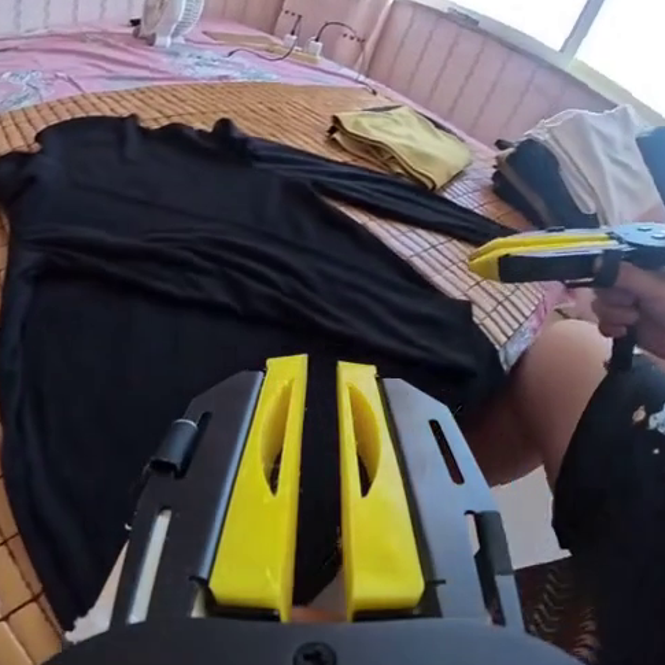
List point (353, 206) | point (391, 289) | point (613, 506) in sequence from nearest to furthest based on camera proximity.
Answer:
point (613, 506) → point (391, 289) → point (353, 206)

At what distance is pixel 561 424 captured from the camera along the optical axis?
1.313 feet

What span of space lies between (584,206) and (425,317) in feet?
1.755

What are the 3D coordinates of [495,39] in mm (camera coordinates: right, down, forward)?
(759, -1385, 1424)

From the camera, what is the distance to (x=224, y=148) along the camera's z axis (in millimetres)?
542

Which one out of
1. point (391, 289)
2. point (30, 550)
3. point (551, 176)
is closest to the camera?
point (30, 550)

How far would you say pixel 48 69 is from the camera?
0.706 m

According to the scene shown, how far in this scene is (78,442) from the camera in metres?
0.227

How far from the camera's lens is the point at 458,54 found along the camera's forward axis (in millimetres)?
1553

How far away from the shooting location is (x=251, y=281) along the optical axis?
0.382 metres

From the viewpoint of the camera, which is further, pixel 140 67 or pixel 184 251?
pixel 140 67

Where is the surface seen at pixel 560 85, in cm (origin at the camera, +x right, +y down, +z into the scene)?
(100.8, -111.4, 135.2)

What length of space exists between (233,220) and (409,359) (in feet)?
0.857

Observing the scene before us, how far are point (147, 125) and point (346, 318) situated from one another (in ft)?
1.723

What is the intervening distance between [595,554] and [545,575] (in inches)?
4.11

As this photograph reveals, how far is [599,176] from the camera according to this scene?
64.4cm

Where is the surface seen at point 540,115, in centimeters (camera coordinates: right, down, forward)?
(94.1, -99.5, 145.8)

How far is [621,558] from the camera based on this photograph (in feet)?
0.845

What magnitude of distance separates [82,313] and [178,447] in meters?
0.281

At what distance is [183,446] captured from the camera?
0.083m

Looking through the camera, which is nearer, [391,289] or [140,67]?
[391,289]

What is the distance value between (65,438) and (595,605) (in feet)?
1.601

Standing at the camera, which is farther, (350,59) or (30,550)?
(350,59)
